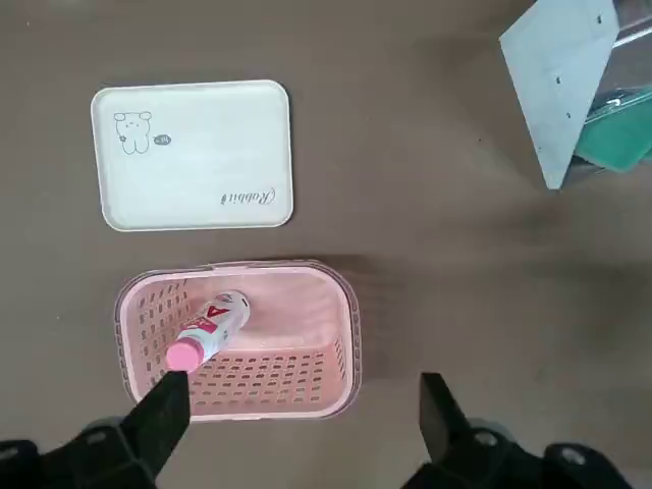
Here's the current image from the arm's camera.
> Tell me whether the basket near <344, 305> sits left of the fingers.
nope
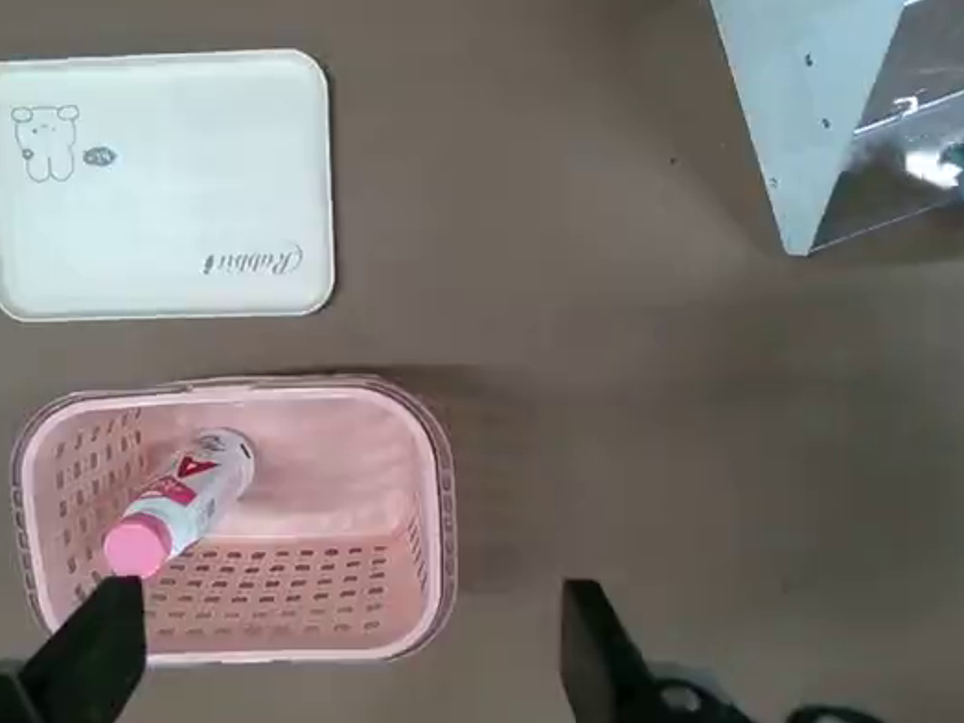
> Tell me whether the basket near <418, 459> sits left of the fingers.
nope
